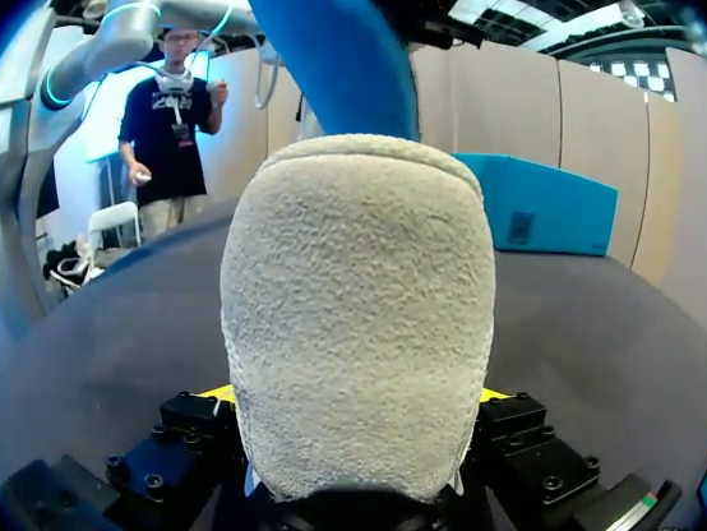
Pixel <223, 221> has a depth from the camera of 548mm.
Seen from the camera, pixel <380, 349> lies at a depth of 52mm.
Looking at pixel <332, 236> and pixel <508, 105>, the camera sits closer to pixel <332, 236>.
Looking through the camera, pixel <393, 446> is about 48mm away.
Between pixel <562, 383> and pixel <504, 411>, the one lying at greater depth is pixel <562, 383>.
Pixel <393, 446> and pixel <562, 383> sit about 158mm from each other.
